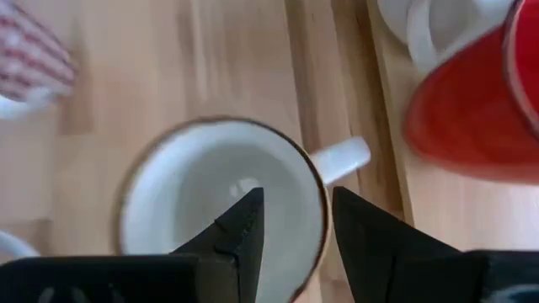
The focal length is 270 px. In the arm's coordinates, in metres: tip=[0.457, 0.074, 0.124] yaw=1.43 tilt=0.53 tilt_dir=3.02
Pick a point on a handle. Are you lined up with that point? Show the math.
Handle: pixel (338, 160)
Spot straight below the gripper: (297, 198)
Gap right in the image ~ 0.020 m
Gap up in the image ~ 0.019 m
Image right, in the arm's axes = (cos(yaw), sin(yaw)) = (cos(1.43), sin(1.43)) = (0.140, 0.990)
Image up, in the arm's axes = (-sin(yaw), cos(yaw)) = (-0.990, 0.140)
Move = gap right * image right + gap up * image up = 0.020 * (0.140, 0.990) + 0.019 * (-0.990, 0.140) = (-0.016, 0.022) m
Goal = tip + move = (0.457, 0.074) + (-0.016, 0.022) = (0.441, 0.096) m
Length of the move = sqrt((-0.016)**2 + 0.022**2) = 0.027 m
Lined up (within 0.02 m)? 0.027 >= 0.02, so no
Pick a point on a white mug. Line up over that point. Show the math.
White mug: pixel (221, 156)
Spot straight below the gripper: (297, 198)
Gap right in the image ~ -0.035 m
Gap up in the image ~ 0.019 m
Image right, in the arm's axes = (cos(yaw), sin(yaw)) = (cos(1.43), sin(1.43)) = (0.140, 0.990)
Image up, in the arm's axes = (-sin(yaw), cos(yaw)) = (-0.990, 0.140)
Move = gap right * image right + gap up * image up = -0.035 * (0.140, 0.990) + 0.019 * (-0.990, 0.140) = (-0.024, -0.032) m
Goal = tip + move = (0.457, 0.074) + (-0.024, -0.032) = (0.433, 0.042) m
Length of the move = sqrt((-0.024)**2 + (-0.032)**2) = 0.040 m
Lined up already (within 0.02 m)? 0.040 >= 0.02, so no
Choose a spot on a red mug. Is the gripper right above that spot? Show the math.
Red mug: pixel (472, 121)
Spot straight below the gripper: (297, 198)
Gap right in the image ~ 0.074 m
Gap up in the image ~ 0.033 m
Image right, in the arm's axes = (cos(yaw), sin(yaw)) = (cos(1.43), sin(1.43)) = (0.140, 0.990)
Image up, in the arm's axes = (-sin(yaw), cos(yaw)) = (-0.990, 0.140)
Move = gap right * image right + gap up * image up = 0.074 * (0.140, 0.990) + 0.033 * (-0.990, 0.140) = (-0.022, 0.078) m
Goal = tip + move = (0.457, 0.074) + (-0.022, 0.078) = (0.435, 0.152) m
Length of the move = sqrt((-0.022)**2 + 0.078**2) = 0.081 m
Lined up (within 0.02 m)? 0.081 >= 0.02, so no
